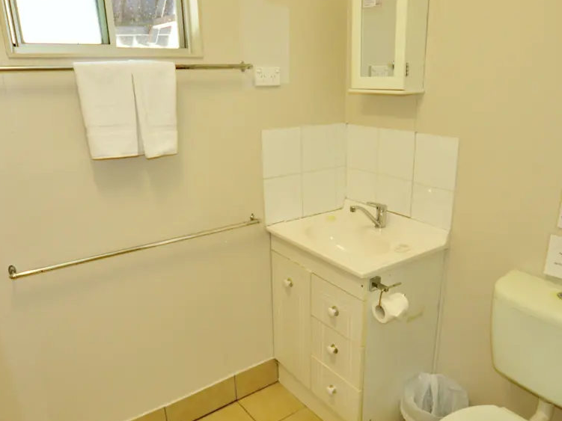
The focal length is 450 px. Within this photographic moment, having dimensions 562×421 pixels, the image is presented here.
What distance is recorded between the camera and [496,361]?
4.73 feet

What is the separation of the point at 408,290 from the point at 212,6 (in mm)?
1277

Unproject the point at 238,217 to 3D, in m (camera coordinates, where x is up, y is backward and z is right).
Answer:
(-0.04, -1.92, -0.18)

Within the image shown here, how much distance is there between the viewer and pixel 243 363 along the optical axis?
211 cm

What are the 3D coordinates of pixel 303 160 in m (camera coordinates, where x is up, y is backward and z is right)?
(0.22, -2.02, 0.11)

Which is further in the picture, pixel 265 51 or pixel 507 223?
pixel 265 51

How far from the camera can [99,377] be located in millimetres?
1738

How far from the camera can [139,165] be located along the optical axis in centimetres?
165

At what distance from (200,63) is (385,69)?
0.70 m

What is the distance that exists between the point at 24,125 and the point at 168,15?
661mm

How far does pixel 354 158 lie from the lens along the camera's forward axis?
2118 mm

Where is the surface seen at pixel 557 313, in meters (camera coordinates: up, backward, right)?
(-0.31, -1.27, 0.82)

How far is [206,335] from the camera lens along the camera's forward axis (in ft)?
6.45

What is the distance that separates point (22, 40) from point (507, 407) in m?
2.12

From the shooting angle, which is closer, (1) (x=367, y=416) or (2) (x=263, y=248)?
(1) (x=367, y=416)

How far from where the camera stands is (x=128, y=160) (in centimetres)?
163

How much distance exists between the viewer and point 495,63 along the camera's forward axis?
4.93 feet

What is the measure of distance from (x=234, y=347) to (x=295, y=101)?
114 centimetres

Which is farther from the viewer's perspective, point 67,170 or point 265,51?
point 265,51

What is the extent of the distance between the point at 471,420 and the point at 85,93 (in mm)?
1567

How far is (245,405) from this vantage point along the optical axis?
208cm
